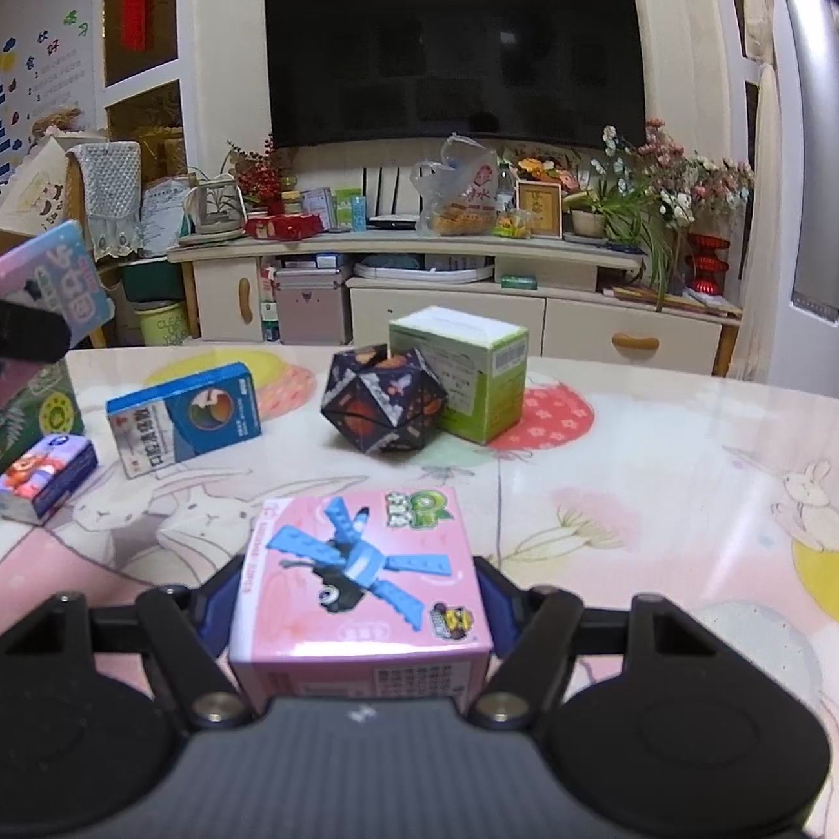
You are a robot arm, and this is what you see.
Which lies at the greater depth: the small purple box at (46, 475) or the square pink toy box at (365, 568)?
The small purple box
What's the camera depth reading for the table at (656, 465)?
0.267 metres
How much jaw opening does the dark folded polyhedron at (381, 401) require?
0.074 metres
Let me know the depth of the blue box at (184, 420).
0.289 metres
